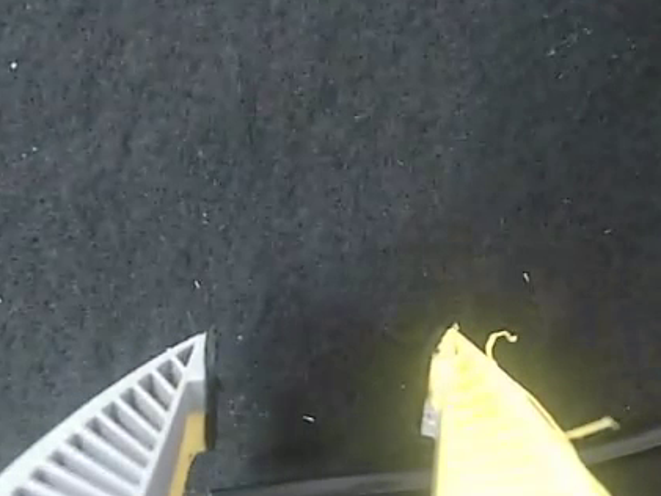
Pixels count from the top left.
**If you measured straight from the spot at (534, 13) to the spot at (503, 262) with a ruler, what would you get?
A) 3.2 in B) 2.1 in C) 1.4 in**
B)

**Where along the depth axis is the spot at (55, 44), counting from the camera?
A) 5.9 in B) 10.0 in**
A)

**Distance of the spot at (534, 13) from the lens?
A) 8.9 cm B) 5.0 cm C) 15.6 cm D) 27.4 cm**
C)

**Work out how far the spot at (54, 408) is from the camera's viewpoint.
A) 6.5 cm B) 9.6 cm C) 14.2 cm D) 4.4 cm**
C)

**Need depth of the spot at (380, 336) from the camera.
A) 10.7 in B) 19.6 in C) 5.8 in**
C)

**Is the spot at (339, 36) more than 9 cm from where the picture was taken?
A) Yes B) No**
A)

